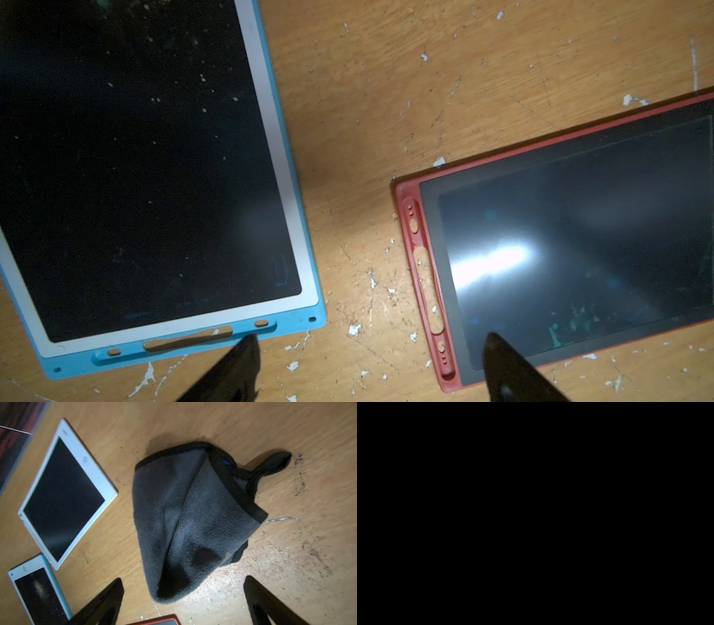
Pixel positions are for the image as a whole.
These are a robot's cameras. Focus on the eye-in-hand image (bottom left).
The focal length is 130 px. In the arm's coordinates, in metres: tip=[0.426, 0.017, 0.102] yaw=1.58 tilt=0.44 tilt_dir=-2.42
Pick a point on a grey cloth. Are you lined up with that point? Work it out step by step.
Grey cloth: pixel (185, 510)
Where the gripper would land: (190, 558)
Gap right in the image ≈ -0.010 m
Gap up in the image ≈ 0.047 m
Image right, in the arm's axes = (cos(yaw), sin(yaw)) = (cos(1.58), sin(1.58)) = (-0.009, 1.000)
Image up, in the arm's axes = (-sin(yaw), cos(yaw)) = (-1.000, -0.009)
Move = gap right × image right + gap up × image up = -0.010 × (-0.009, 1.000) + 0.047 × (-1.000, -0.009) = (-0.047, -0.010) m
Goal = tip + move = (0.426, 0.017) + (-0.047, -0.010) = (0.379, 0.007) m
Distance to move = √((-0.047)² + (-0.010)²) = 0.048 m
Lined up (within 0.02 m)? 0.048 ≥ 0.02, so no
